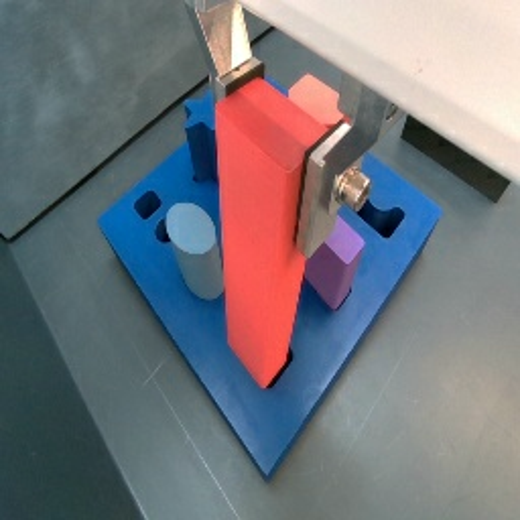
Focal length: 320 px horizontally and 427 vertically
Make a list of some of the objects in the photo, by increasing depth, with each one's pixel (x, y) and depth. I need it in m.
blue peg board: [267, 423], 0.219 m
purple block: [330, 271], 0.226 m
dark blue star block: [200, 131], 0.274 m
salmon pink block: [309, 94], 0.282 m

